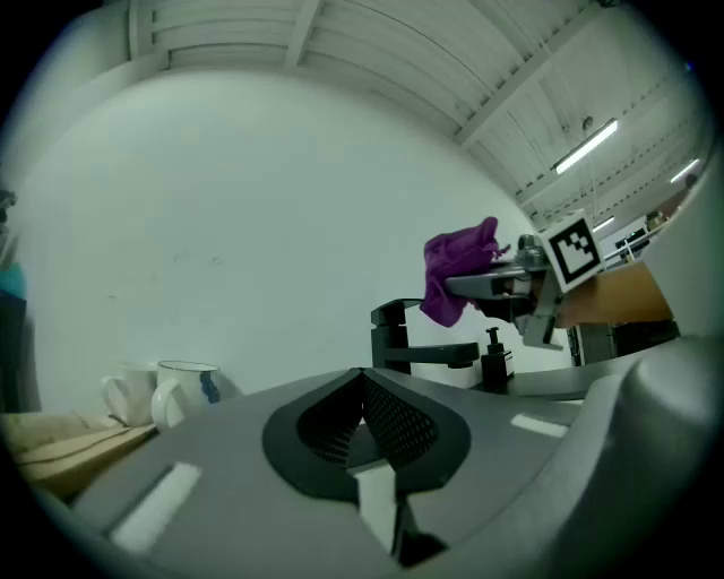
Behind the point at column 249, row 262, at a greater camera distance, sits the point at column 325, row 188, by 12.1 centimeters.
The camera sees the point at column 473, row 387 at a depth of 34.0 centimeters.
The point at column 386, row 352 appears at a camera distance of 21.7 centimeters.
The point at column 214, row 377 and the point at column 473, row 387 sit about 50.6 centimeters from each other.
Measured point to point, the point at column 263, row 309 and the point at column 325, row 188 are 30.9 centimeters apart.
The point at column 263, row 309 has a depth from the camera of 23.7 centimeters.
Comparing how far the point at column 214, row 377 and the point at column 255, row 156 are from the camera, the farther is the point at column 255, row 156.
